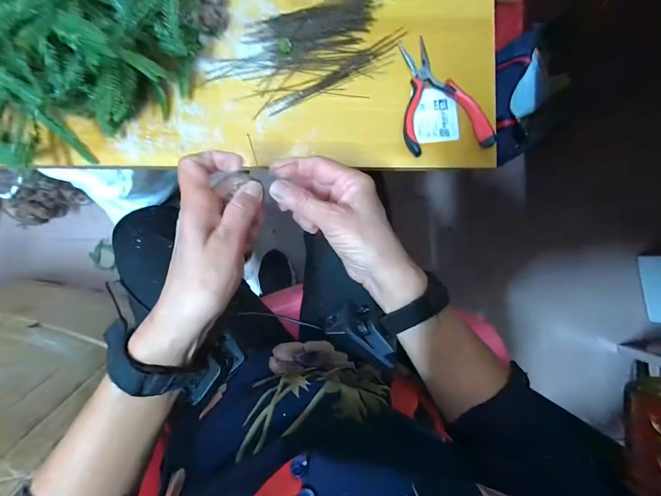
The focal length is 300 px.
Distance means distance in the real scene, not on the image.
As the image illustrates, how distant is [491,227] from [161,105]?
0.824 metres

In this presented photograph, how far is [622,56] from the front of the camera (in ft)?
1.733

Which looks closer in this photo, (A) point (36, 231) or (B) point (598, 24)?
(B) point (598, 24)

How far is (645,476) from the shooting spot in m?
0.245

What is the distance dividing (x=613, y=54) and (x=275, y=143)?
655mm

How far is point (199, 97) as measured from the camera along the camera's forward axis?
1.076 feet

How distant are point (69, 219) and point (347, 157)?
91.4cm

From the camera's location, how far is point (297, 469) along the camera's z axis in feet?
0.628

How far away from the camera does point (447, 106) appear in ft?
1.092

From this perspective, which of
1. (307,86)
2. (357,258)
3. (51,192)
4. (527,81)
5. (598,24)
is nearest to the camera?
(357,258)

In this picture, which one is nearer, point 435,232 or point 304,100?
point 304,100

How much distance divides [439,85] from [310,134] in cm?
14.9

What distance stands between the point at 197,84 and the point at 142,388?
0.982 ft

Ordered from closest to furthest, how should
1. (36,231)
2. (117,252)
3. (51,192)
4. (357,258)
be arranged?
(357,258)
(117,252)
(51,192)
(36,231)

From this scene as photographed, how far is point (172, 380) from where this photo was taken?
8.60 inches

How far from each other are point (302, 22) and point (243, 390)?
412 millimetres

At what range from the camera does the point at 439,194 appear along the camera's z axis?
824 mm

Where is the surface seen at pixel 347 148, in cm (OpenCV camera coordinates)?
(2.0, -11.2, 33.9)

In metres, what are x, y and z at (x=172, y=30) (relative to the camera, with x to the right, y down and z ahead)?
(-0.150, -0.205, 0.284)

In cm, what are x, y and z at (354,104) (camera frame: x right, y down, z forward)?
(2.7, -16.0, 33.6)

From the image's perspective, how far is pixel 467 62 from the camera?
33.1 cm

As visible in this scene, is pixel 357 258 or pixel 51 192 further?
pixel 51 192

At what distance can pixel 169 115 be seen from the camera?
32.6 centimetres
